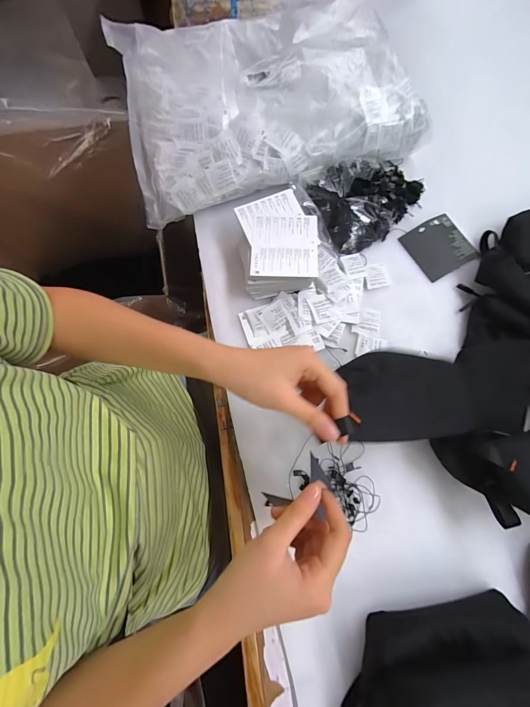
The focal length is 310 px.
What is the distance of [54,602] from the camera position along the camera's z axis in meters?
0.22

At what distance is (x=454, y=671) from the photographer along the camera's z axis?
11.73 inches

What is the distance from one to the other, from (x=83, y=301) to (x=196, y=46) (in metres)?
0.48

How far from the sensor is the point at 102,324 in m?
0.31

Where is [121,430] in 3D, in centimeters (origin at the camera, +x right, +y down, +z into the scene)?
(-14.3, 7.7, 30.9)

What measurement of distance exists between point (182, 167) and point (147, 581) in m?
0.54

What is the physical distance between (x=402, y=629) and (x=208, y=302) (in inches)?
17.88

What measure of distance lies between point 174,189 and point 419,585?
2.011 ft

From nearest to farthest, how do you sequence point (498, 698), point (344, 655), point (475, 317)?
point (498, 698) < point (344, 655) < point (475, 317)

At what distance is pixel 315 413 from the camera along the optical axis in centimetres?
27.1

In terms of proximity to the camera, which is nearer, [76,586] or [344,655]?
[76,586]

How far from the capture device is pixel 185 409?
0.46m

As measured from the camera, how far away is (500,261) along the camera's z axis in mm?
435

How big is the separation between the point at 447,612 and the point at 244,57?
2.704 feet

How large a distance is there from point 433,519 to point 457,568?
0.181 ft

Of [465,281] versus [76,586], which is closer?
[76,586]

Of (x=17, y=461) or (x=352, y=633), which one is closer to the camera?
(x=17, y=461)

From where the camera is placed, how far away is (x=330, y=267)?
0.47 meters

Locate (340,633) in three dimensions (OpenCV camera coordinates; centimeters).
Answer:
(8.6, 31.9, 35.4)

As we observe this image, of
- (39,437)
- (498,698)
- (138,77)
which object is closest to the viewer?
(39,437)

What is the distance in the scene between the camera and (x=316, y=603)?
218 mm

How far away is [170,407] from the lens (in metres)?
0.44

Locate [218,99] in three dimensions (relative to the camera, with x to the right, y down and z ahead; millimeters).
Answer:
(-69, -382, 468)
